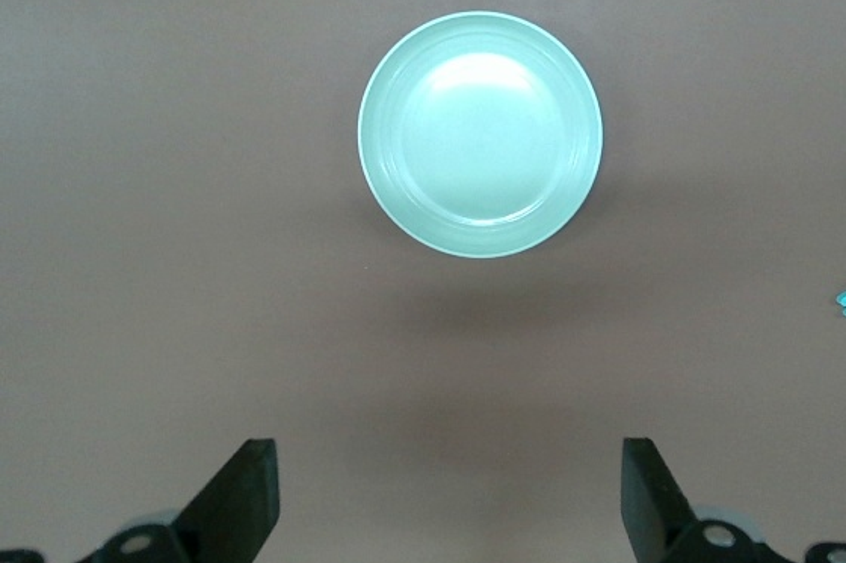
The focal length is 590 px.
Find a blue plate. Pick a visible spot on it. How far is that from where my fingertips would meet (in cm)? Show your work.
Where the fingertips would meet: pixel (451, 451), depth: about 16.4 cm
Blue plate: pixel (481, 116), depth: about 48.6 cm
Ahead = object depth - fingertip depth = 48.6 - 16.4 = 32.2 cm
Right of the fingertips: about 0.4 cm
Down from the fingertips: about -15.6 cm
Distance = sqrt(ahead^2 + right^2 + down^2) = sqrt(32.2^2 + 0.4^2 + (-15.6)^2) = 35.8 cm
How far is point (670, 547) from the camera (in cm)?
11.2
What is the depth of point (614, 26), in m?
0.471
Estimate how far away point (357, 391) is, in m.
0.557
